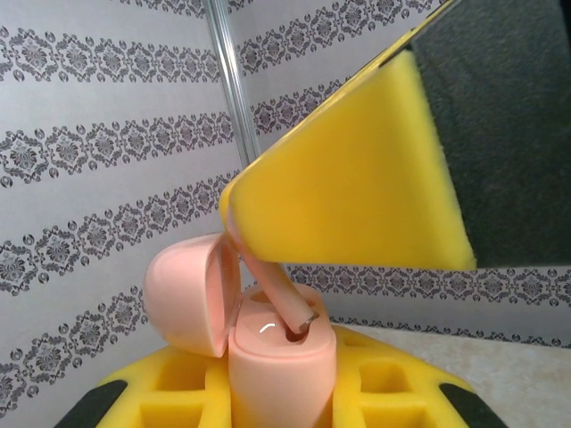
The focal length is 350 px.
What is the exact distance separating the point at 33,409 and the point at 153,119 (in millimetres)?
478

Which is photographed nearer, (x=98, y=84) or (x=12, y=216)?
(x=12, y=216)

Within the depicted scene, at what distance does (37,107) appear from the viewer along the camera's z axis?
1.589 ft

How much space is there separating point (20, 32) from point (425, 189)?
0.616 m

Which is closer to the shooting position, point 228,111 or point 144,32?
point 144,32

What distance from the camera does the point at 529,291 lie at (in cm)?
62.0

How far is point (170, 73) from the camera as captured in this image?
26.78 inches

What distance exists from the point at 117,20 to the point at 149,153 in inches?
8.97

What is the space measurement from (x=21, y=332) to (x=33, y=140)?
256 mm

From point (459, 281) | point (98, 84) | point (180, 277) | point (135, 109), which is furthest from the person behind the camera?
point (459, 281)

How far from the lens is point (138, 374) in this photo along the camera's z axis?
6.5 centimetres

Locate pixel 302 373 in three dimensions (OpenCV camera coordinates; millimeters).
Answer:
(4, 25, 57)

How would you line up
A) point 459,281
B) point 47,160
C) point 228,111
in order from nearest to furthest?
point 47,160 → point 459,281 → point 228,111

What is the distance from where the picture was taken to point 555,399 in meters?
0.473

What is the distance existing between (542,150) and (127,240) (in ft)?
1.992

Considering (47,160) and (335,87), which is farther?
(335,87)

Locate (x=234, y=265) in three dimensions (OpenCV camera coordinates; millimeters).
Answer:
(-12, 12, 90)

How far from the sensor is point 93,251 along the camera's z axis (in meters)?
0.534

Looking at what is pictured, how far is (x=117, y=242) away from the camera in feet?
1.865

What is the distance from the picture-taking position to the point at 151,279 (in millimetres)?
64

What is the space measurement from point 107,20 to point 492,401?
32.96 inches

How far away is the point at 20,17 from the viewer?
1.556 feet

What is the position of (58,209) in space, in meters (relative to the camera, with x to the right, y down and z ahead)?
(-0.316, -0.011, 0.497)
